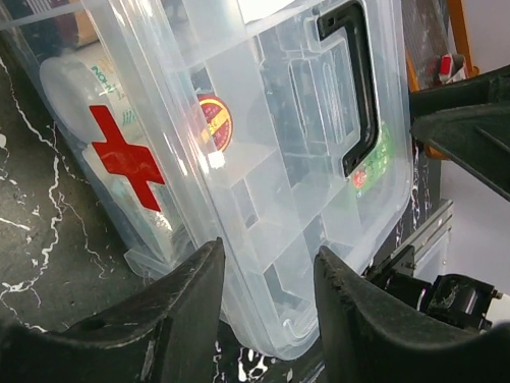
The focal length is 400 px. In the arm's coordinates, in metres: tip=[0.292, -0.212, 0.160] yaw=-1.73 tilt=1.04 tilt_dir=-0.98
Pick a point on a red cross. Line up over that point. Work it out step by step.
Red cross: pixel (121, 156)
Going straight down, the gripper lands at: (241, 242)
Gap right in the image: about -0.004 m
Gap up in the image: about 0.028 m
Image right, in the arm's axes = (cos(yaw), sin(yaw)) = (cos(-1.73), sin(-1.73)) = (-0.159, -0.987)
Image up, in the arm's axes = (-sin(yaw), cos(yaw)) = (0.987, -0.159)
Move = gap right * image right + gap up * image up = -0.004 * (-0.159, -0.987) + 0.028 * (0.987, -0.159) = (0.028, -0.001) m
New position = tip + move = (0.292, -0.212) + (0.028, -0.001) = (0.320, -0.213) m
Length of the move = sqrt(0.028^2 + (-0.001)^2) = 0.028 m
Lined up before moving (within 0.02 m)? 0.028 >= 0.02, so no
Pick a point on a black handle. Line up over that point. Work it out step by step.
Black handle: pixel (347, 17)
Going straight down, the gripper lands at: (241, 242)
Gap right in the image: about 0.066 m
Gap up in the image: about 0.092 m
Image right, in the arm's axes = (cos(yaw), sin(yaw)) = (cos(-1.73), sin(-1.73)) = (-0.159, -0.987)
Image up, in the arm's axes = (-sin(yaw), cos(yaw)) = (0.987, -0.159)
Move = gap right * image right + gap up * image up = 0.066 * (-0.159, -0.987) + 0.092 * (0.987, -0.159) = (0.080, -0.080) m
New position = tip + move = (0.292, -0.212) + (0.080, -0.080) = (0.372, -0.292) m
Length of the move = sqrt(0.080^2 + (-0.080)^2) = 0.113 m
Lined up before moving (within 0.02 m)? 0.113 >= 0.02, so no
